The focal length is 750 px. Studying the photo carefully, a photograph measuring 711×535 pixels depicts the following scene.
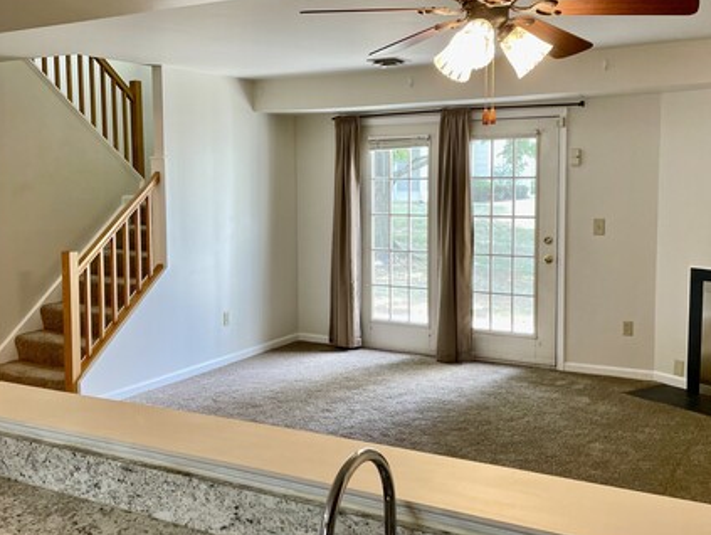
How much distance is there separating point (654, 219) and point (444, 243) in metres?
1.59

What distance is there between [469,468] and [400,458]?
4.9 inches

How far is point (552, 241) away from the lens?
6.12 m

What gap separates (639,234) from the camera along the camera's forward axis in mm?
5812

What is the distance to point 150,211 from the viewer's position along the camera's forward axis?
216 inches

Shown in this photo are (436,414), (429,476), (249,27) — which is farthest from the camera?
(436,414)

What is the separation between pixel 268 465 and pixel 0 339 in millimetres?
4674

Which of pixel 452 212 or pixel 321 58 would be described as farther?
pixel 452 212

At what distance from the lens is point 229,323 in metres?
6.39

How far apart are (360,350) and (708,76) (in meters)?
3.54

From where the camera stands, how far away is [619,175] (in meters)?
5.83

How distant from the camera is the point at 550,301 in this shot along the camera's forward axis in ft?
20.3

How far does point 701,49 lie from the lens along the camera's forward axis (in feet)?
16.0

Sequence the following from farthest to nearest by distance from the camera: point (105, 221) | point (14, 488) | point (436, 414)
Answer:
1. point (105, 221)
2. point (436, 414)
3. point (14, 488)

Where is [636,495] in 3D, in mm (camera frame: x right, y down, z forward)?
(435, 354, 1231)

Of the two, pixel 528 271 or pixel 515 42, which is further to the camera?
pixel 528 271

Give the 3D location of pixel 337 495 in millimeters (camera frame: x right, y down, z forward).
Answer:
(-27, 313, 1047)

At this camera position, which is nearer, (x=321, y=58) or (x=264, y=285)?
(x=321, y=58)

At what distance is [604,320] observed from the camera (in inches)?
237

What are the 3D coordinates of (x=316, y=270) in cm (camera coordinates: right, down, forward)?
(-38, 2, 725)

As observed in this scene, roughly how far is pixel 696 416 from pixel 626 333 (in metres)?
1.03

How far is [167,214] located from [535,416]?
117 inches

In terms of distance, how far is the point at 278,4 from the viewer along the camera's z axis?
3567mm
